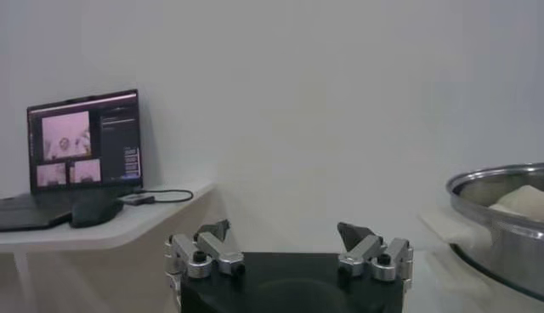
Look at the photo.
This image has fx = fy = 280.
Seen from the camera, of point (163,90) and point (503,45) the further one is point (163,90).
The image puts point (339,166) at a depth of 65.8 cm.
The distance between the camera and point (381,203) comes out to 64.4 cm.
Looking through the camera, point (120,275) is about 83.3 cm away.
